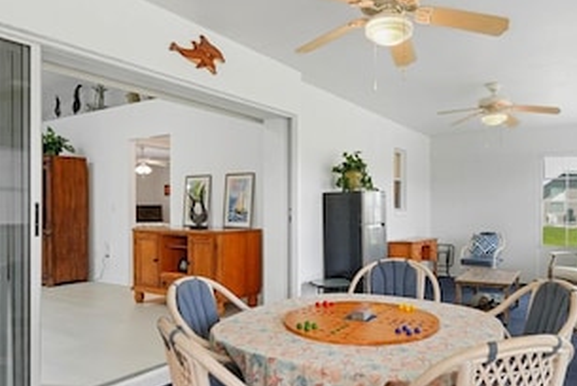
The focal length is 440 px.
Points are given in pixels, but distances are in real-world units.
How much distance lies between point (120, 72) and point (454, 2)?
7.44ft

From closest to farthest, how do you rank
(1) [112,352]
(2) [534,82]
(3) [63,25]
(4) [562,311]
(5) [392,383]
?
1. (5) [392,383]
2. (4) [562,311]
3. (3) [63,25]
4. (1) [112,352]
5. (2) [534,82]

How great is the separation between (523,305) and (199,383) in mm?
5146

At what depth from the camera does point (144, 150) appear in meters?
7.75

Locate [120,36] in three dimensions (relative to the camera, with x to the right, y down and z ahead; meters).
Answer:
(-1.01, -0.96, 3.00)

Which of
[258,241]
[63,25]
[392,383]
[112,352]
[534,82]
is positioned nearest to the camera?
[392,383]

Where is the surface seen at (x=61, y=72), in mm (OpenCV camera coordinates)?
(-1390, -741, 3056)

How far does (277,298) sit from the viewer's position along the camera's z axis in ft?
14.7

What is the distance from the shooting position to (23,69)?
104 inches

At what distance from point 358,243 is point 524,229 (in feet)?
12.9

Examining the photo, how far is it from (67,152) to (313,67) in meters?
5.05

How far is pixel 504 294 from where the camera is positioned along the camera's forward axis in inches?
222

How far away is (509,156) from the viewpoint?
7214mm

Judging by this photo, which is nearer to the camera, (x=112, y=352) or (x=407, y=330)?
(x=407, y=330)

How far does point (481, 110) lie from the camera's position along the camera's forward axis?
4641 millimetres

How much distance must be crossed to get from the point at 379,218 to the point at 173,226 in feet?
9.80

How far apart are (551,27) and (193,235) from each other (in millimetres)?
4042

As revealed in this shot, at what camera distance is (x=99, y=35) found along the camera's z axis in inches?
114

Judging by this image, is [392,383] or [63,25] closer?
[392,383]

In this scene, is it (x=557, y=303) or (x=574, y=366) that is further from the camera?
(x=574, y=366)

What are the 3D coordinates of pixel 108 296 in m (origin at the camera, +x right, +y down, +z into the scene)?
(-2.36, 1.44, 6.28)

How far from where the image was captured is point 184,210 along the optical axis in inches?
249

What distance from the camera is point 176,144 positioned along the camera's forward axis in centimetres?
652
